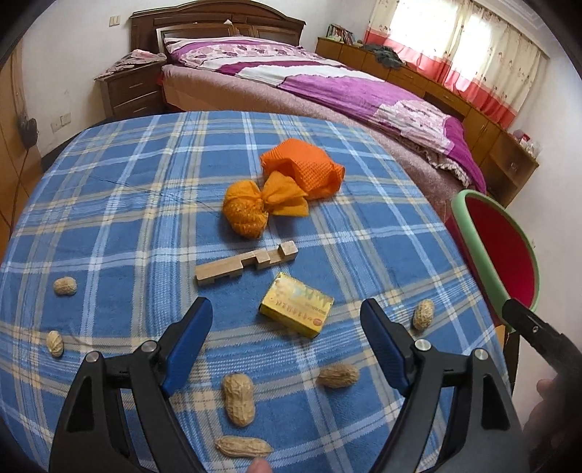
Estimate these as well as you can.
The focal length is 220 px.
Question: closer to camera: the surface at (439,96) or the surface at (159,72)? Reply in plain English.
Answer: The closer one is the surface at (159,72).

Question: I want to know how far the surface at (357,67) is from the camera. Answer in centimetres. Reply in plain English.
Answer: About 226.1cm from the camera.

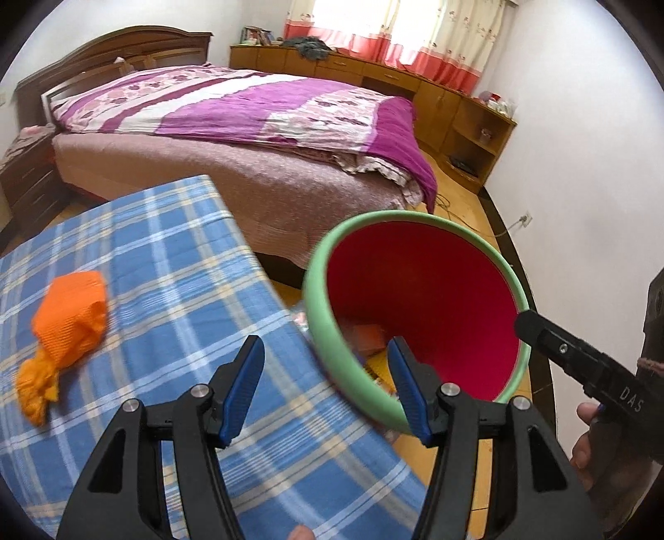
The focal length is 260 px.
Question: closer to camera: the surface at (384,421) or the surface at (111,281)? Reply in plain English.
Answer: The closer one is the surface at (384,421).

Question: I want to know how far the surface at (377,352) is from the camera. Answer in centimetres. Reply in plain English.
Answer: About 40.5cm from the camera.

